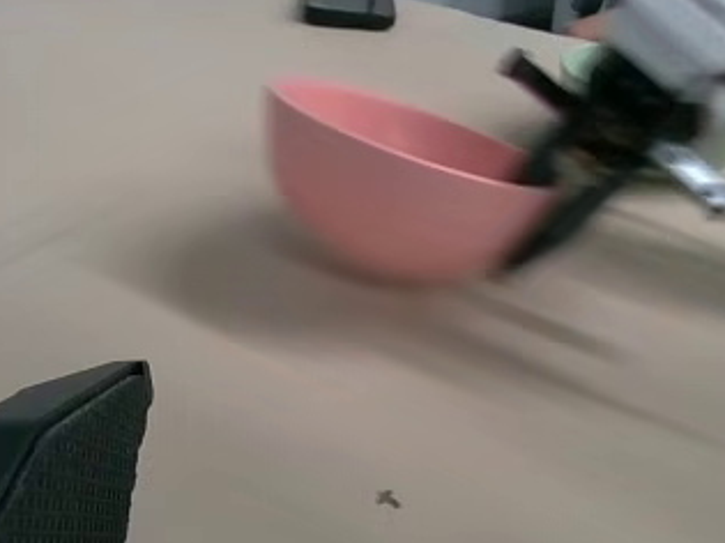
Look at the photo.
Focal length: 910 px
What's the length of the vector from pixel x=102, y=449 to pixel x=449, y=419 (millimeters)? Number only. 252
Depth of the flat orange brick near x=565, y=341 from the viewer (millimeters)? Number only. not in this picture
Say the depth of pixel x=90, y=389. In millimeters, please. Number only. 89
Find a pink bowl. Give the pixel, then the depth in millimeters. x=387, y=182, 348mm
